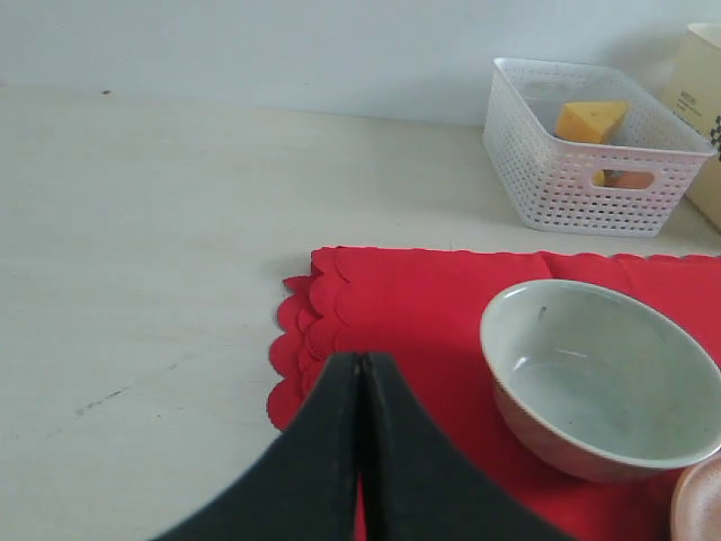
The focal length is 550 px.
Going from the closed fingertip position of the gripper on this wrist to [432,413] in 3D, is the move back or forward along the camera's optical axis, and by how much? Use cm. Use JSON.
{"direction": "forward", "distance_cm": 19.9}

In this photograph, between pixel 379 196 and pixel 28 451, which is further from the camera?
pixel 379 196

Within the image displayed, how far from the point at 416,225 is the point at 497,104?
0.188 m

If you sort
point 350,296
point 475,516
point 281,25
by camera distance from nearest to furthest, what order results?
point 475,516
point 350,296
point 281,25

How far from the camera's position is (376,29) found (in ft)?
1.998

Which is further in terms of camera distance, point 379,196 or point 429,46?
point 429,46

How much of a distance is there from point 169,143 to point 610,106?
1.417ft

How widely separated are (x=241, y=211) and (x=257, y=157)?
4.04 inches

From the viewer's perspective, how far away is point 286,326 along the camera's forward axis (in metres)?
0.367

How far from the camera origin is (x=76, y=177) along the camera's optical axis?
0.492 metres

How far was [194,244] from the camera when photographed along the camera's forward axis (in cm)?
43.3

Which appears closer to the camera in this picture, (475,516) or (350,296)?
(475,516)

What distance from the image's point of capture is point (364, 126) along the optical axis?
0.644 m

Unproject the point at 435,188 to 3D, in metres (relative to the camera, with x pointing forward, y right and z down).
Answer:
(0.544, 0.076, -0.056)

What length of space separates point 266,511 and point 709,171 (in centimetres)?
59.3

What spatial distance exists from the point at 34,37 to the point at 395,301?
20.11 inches

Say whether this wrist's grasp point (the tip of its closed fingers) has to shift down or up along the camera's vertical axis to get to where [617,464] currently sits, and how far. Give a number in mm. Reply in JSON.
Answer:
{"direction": "down", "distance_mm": 66}

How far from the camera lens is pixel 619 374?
34.5 cm

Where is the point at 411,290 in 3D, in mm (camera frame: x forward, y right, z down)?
(401, 39, 32)

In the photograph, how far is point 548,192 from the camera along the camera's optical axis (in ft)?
1.554

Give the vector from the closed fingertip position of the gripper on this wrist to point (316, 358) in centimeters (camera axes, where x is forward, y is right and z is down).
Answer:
(22.3, -2.8, 3.8)

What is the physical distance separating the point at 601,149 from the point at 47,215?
442 mm

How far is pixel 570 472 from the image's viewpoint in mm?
277

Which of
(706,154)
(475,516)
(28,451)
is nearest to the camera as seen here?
(475,516)

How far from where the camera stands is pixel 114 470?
0.279 m

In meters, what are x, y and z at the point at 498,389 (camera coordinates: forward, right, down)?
(0.287, 0.072, 0.074)

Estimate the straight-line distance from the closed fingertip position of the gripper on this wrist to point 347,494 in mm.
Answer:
51
